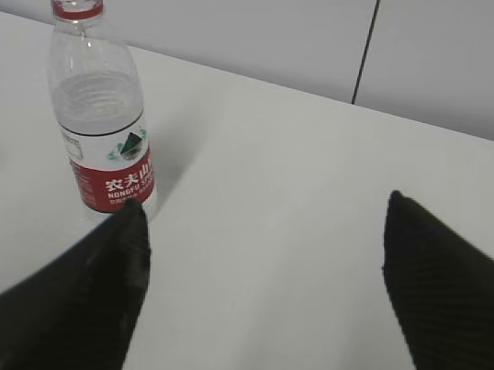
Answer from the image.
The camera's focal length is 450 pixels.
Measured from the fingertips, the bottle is 23.6 centimeters away.
